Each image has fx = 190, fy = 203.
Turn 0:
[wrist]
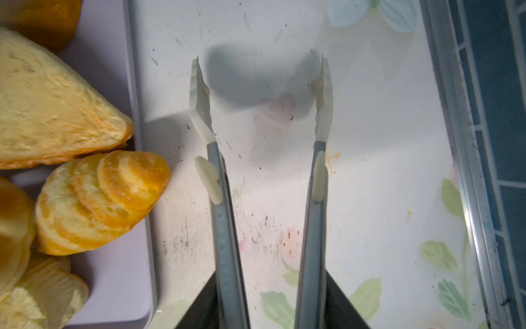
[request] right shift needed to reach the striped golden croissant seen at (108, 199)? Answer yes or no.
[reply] No
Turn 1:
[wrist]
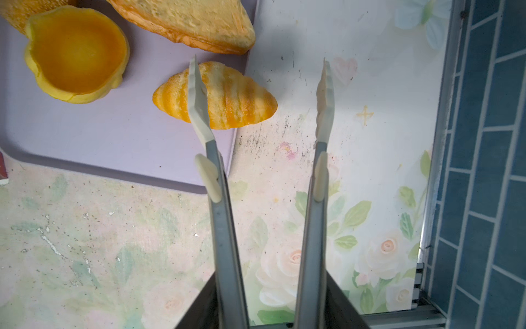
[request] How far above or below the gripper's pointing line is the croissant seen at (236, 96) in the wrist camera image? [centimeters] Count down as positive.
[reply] -6.6
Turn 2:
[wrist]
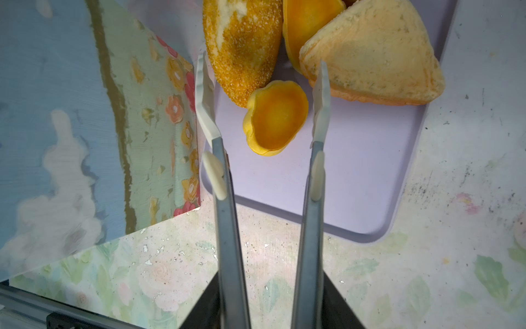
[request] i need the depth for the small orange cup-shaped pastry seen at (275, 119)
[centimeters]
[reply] 21.2
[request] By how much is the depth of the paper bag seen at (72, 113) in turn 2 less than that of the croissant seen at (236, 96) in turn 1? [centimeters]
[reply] 6.1
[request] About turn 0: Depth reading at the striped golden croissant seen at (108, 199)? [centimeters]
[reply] 13.3
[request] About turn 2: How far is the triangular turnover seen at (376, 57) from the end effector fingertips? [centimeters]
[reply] 21.3
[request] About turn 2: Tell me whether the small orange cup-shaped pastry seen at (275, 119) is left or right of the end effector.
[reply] right
